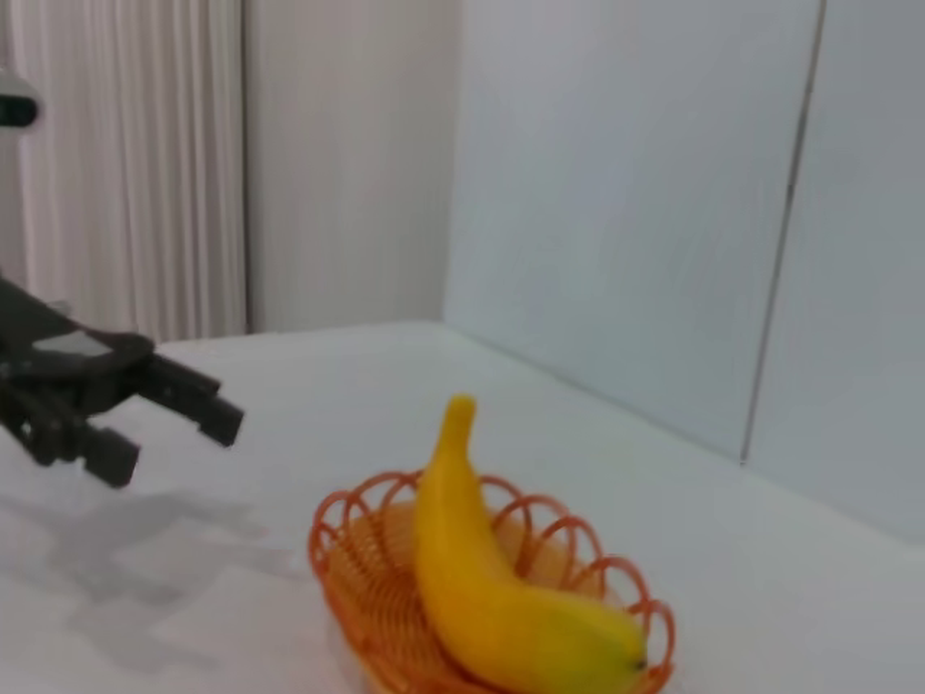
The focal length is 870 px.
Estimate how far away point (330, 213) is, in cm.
151.6
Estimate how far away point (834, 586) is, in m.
0.48
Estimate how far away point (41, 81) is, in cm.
154.8
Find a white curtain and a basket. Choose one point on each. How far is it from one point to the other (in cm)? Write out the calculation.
White curtain: pixel (130, 159), depth ≈ 167.2 cm
Basket: pixel (353, 557), depth ≈ 41.1 cm
Difference across the image ≈ 74.7 cm
Depth difference = 167.2 - 41.1 = 126.1 cm
Distance = √(difference across the image² + depth difference²) = √(74.7² + 126.1²) = 146.6 cm
